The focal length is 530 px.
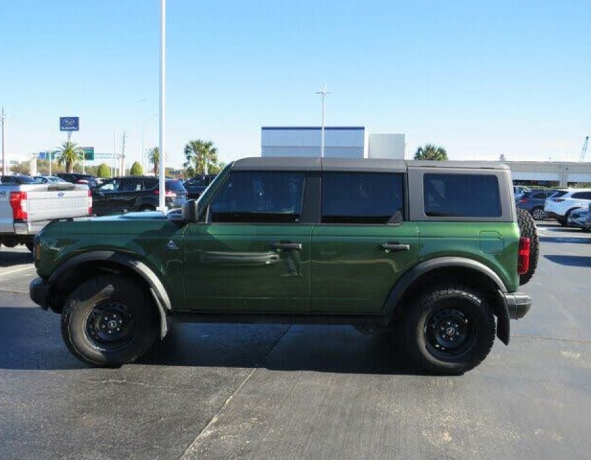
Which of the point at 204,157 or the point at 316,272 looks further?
the point at 204,157

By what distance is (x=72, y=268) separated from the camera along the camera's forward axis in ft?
15.7

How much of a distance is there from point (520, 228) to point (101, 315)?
403 cm

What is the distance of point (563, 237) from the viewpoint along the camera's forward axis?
18.3 meters

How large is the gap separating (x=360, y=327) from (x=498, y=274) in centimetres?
132

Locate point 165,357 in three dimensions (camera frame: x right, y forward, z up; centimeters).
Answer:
(-127, 521, -124)

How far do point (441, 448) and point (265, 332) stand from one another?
291cm

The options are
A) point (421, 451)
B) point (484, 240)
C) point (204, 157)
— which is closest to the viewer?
point (421, 451)

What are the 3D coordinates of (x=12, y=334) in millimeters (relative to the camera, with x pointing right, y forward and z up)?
(-3112, 5863, -1146)

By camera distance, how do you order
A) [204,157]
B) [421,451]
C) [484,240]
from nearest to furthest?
[421,451] < [484,240] < [204,157]

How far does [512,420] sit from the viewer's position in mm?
3928

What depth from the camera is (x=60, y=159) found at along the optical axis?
77.1m

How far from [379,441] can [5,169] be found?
6496 cm

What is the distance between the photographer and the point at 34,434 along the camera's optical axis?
3.61 m

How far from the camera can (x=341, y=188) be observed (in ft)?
15.7

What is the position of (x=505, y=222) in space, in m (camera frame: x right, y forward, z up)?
(1.86, 4.70, 0.07)

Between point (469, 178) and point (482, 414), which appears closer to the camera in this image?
point (482, 414)

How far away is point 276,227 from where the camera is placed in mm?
4695

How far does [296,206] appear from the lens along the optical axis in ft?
15.6

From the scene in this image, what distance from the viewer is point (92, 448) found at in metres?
3.42

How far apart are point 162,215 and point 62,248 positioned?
96 cm

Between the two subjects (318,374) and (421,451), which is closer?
(421,451)

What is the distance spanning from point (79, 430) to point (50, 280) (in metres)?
1.62
